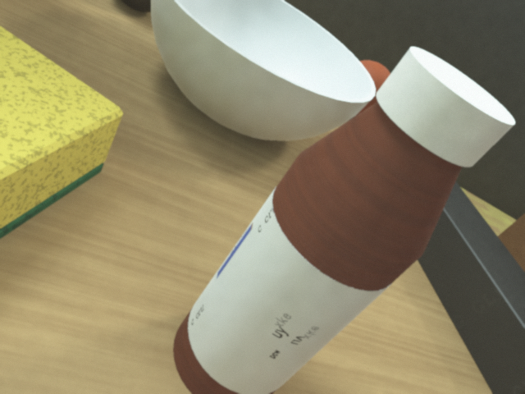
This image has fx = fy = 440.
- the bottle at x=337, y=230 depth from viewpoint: 11 cm
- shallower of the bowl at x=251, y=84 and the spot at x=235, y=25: the bowl at x=251, y=84
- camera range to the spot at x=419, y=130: 10 cm
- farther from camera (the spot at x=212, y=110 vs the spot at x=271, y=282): the spot at x=212, y=110
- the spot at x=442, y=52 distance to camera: 248 cm
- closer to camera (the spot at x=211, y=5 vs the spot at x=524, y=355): the spot at x=524, y=355
